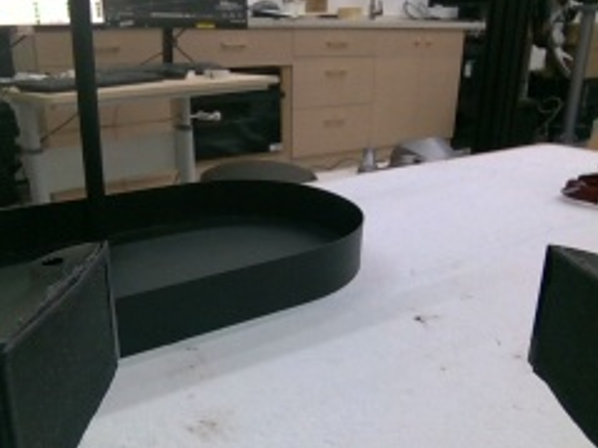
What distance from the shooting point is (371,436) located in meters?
0.21

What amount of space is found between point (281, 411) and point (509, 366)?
0.11 metres

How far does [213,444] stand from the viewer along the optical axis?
0.650 feet

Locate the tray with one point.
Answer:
[241, 264]

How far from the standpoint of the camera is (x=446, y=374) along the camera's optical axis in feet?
0.82

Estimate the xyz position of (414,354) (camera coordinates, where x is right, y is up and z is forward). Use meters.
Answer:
(0.056, -0.064, 0.267)

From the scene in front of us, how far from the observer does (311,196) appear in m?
0.44

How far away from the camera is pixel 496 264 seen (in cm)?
39.8

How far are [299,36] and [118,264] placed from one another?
7.042ft

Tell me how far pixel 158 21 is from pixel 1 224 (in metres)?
1.61

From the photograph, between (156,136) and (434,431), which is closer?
(434,431)

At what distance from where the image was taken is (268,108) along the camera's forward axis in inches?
92.00

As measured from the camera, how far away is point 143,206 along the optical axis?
1.374 ft

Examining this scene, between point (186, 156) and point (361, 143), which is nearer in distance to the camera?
point (186, 156)

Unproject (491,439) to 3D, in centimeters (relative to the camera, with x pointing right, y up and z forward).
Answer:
(7.3, -8.2, 20.7)

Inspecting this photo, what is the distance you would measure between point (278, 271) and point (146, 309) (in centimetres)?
7.7

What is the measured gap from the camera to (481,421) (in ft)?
0.72

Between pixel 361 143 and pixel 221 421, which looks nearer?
pixel 221 421
